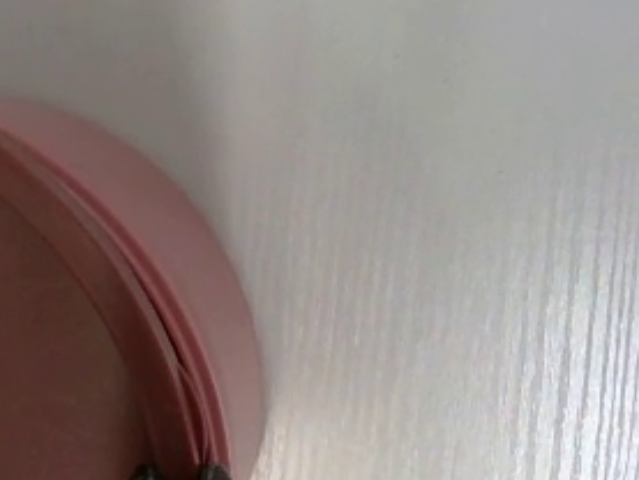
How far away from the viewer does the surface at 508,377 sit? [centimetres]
approximately 21.6 centimetres
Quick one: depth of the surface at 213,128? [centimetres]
approximately 21.2 centimetres
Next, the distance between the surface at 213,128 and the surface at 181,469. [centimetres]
approximately 10.0 centimetres
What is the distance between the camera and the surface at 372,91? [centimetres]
approximately 21.0 centimetres
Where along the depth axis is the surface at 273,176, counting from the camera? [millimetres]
approximately 212 millimetres
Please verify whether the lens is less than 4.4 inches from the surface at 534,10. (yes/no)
no
